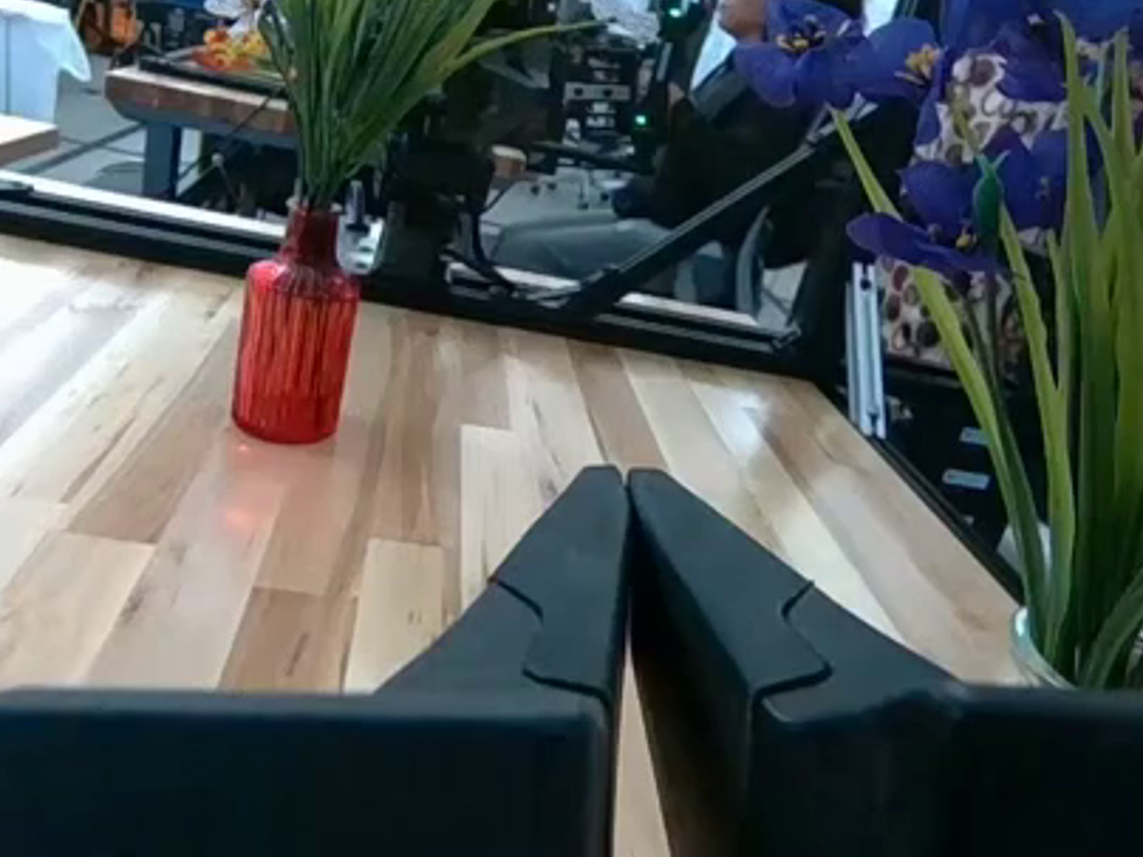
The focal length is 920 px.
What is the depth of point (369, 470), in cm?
48.9
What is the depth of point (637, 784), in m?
0.324
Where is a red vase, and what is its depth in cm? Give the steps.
Position in the image: (295, 332)
Edge pixels: (281, 443), (314, 211)
Apparent size = √((314 - 281)² + (443 - 211)²) = 234 px
Real size ≈ 12.7 cm
Distance = focal length · real size / apparent size = 920 · 12.7 / 234 = 49.9 cm
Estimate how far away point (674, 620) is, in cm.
7.9
